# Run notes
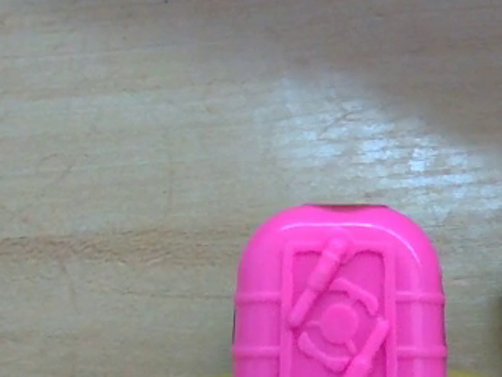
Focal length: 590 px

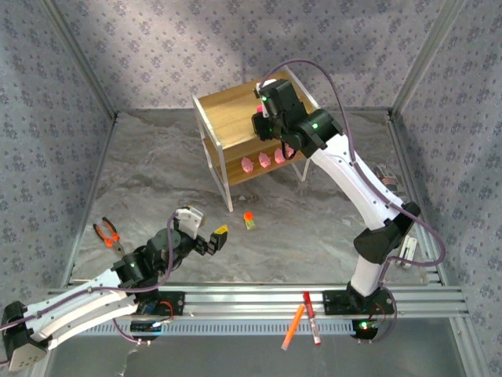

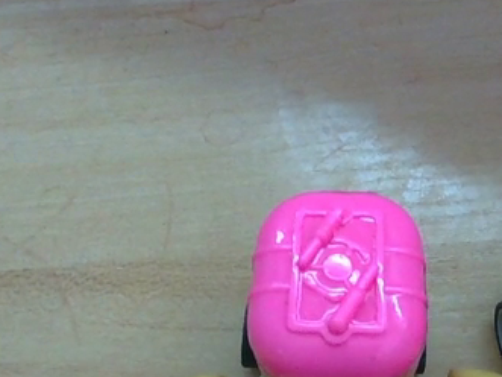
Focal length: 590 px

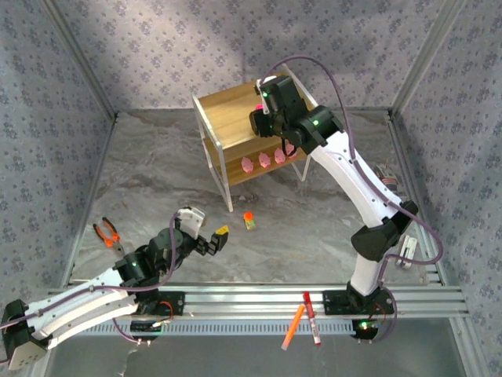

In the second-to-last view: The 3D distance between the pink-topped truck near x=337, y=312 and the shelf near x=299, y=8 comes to 9.2 cm.
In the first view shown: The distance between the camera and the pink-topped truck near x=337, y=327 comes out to 6.6 cm.
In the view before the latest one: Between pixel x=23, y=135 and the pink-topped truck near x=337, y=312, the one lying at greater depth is pixel x=23, y=135.
